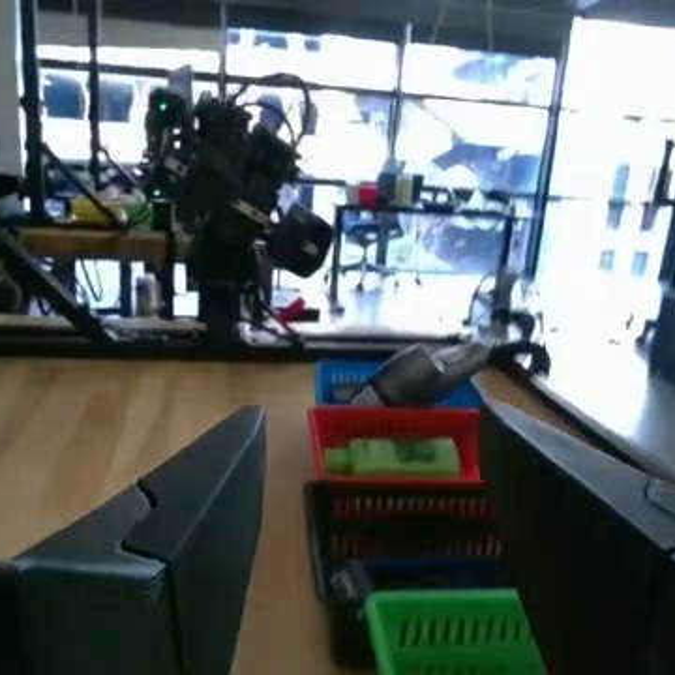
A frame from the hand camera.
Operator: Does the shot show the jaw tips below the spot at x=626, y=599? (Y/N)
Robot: N
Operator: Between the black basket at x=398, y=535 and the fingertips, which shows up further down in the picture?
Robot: the black basket at x=398, y=535
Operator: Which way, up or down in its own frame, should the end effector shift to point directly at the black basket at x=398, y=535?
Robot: down
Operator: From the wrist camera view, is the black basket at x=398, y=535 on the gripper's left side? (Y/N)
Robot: N
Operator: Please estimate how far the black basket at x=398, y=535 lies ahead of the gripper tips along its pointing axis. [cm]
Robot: 23.3
